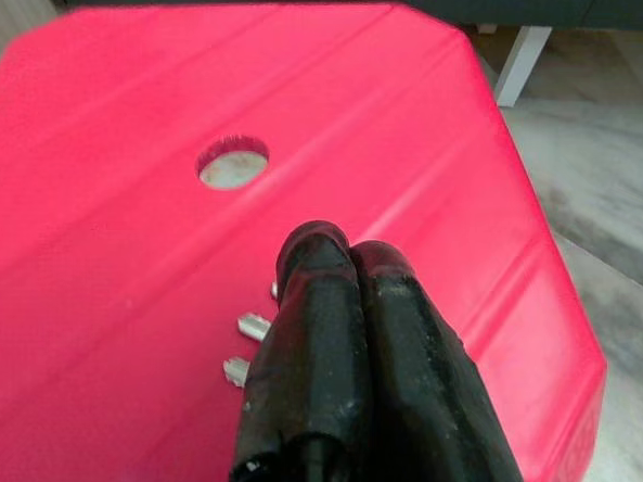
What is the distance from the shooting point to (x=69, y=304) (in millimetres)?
141

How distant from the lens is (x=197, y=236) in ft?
0.515

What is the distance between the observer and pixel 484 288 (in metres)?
0.149

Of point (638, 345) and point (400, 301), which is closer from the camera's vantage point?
point (400, 301)

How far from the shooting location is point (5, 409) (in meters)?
0.122

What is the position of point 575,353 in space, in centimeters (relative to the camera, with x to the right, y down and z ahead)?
(7.9, 3.5, 13.8)

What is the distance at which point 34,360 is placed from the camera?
0.130 m

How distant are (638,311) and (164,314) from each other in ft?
2.351

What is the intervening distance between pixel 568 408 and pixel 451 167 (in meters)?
0.095

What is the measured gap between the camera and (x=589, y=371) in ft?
0.444

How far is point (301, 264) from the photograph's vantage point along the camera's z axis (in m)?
0.078

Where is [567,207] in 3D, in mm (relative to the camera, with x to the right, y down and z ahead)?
(412, -56, 740)

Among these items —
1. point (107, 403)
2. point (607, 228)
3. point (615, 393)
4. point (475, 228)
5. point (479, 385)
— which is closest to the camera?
point (479, 385)

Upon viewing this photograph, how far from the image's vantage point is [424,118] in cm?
19.5

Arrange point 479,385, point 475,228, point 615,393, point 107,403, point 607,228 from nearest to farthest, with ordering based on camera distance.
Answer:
point 479,385, point 107,403, point 475,228, point 615,393, point 607,228

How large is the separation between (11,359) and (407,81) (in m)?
0.192

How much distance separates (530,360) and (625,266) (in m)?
0.676

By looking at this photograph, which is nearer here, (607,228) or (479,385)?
(479,385)

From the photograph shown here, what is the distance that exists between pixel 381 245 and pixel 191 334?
7.2 cm

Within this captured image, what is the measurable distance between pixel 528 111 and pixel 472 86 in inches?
29.66

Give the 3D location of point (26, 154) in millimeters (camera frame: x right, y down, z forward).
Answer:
(-122, -36, 178)

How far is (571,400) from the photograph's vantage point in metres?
0.130

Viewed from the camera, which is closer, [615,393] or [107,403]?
[107,403]
